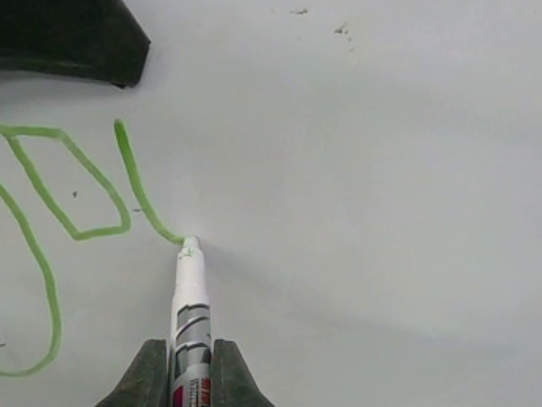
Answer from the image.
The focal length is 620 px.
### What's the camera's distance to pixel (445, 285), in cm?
21 cm

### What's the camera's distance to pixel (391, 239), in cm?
20 cm

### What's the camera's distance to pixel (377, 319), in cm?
21 cm

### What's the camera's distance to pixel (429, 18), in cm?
17 cm

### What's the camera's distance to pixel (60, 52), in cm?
15 cm

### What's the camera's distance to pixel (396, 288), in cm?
21 cm

